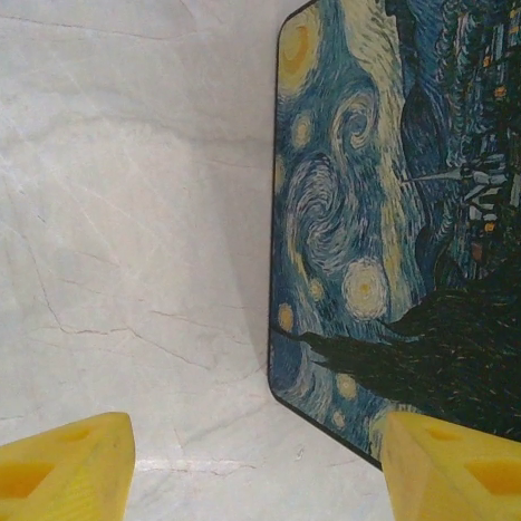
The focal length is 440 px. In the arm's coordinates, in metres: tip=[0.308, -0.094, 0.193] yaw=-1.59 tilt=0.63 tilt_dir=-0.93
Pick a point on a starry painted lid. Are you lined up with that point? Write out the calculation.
Starry painted lid: at (406, 223)
Going straight down, the gripper lands at: (99, 310)
Gap right in the image ≈ 0.105 m
Gap up in the image ≈ 0.046 m
Image right, in the arm's axes = (cos(yaw), sin(yaw)) = (cos(-1.59), sin(-1.59)) = (-0.019, -1.000)
Image up, in the arm's axes = (-sin(yaw), cos(yaw)) = (1.000, -0.019)
Move = gap right × image right + gap up × image up = 0.105 × (-0.019, -1.000) + 0.046 × (1.000, -0.019) = (0.044, -0.106) m
Target = tip + move = (0.308, -0.094) + (0.044, -0.106) = (0.352, -0.200) m
Length of the move = √(0.044² + (-0.106)²) = 0.115 m
Lined up (within 0.02 m)? 0.115 ≥ 0.02, so no
